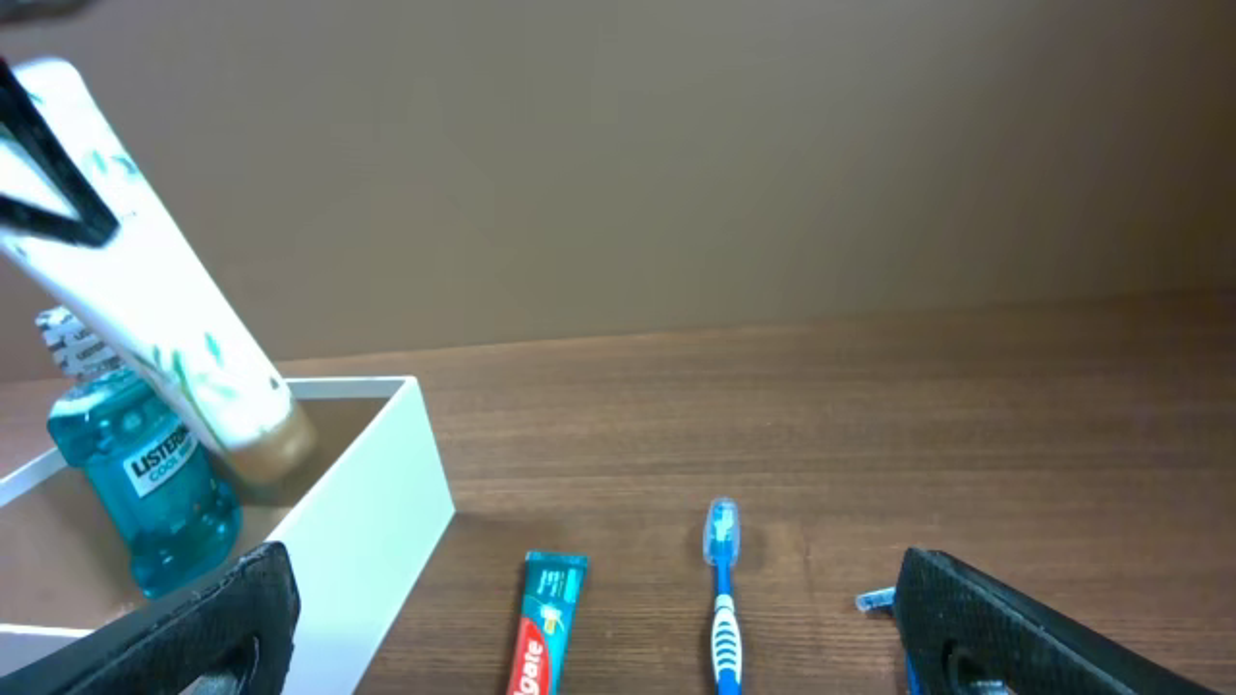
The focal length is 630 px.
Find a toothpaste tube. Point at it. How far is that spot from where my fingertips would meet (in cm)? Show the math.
Where the fingertips would meet: pixel (610, 575), depth ≈ 9.5 cm
Toothpaste tube: pixel (555, 570), depth ≈ 33.6 cm
Forward = object depth - fingertip depth = 33.6 - 9.5 = 24.1 cm
Right of the fingertips ≈ -3.0 cm
Down from the fingertips ≈ 8.6 cm
Distance = √(forward² + right² + down²) = √(24.1² + (-3.0)² + 8.6²) = 25.8 cm
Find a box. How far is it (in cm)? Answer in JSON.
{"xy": [358, 512], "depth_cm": 30.1}
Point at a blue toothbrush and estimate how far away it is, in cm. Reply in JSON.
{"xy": [723, 537], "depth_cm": 33.2}
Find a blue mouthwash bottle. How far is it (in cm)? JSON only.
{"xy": [122, 437], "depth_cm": 32.0}
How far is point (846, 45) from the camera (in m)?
0.499
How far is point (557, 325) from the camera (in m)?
0.634
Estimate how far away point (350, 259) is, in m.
0.617
